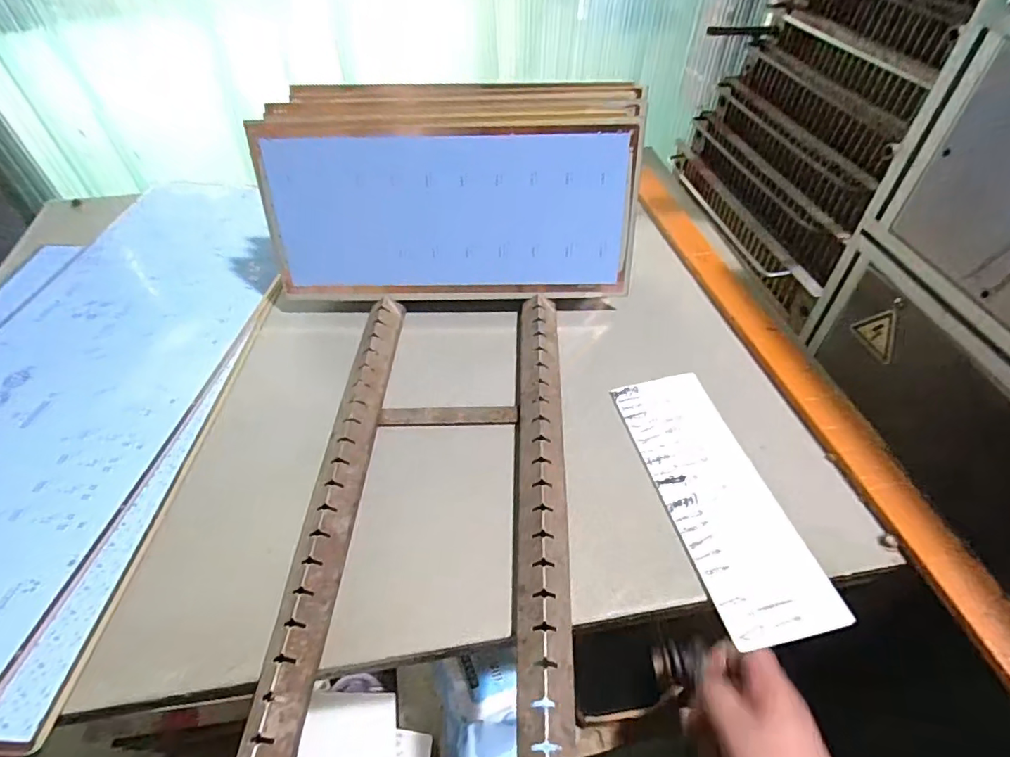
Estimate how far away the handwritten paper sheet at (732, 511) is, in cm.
37.6
